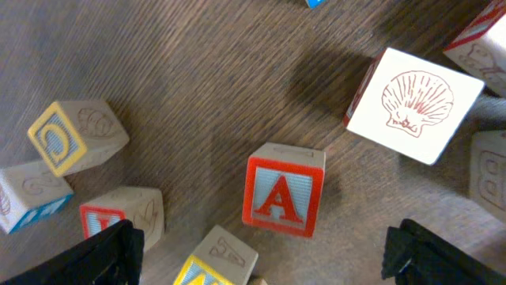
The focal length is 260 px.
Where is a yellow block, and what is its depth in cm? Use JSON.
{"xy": [60, 161], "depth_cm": 13.5}
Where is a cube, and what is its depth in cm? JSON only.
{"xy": [285, 172], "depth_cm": 9.9}
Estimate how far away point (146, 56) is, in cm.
14.7
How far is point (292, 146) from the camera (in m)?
0.130
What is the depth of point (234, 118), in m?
0.137
